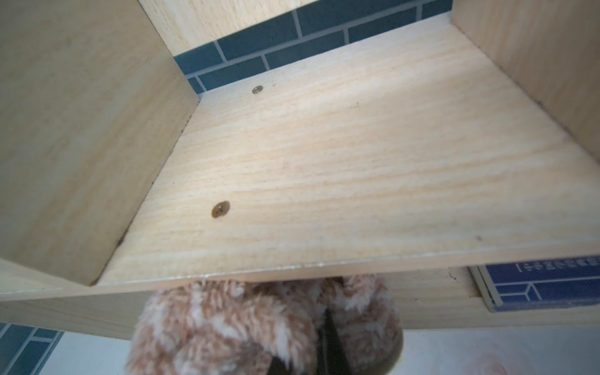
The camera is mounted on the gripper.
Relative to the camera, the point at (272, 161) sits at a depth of 115 millimetres.
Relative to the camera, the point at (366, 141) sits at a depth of 105 millimetres.
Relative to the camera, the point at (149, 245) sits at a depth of 100 millimetres.
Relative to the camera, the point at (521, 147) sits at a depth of 79 millimetres.
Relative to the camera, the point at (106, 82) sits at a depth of 118 millimetres.
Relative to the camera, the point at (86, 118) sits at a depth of 105 millimetres.
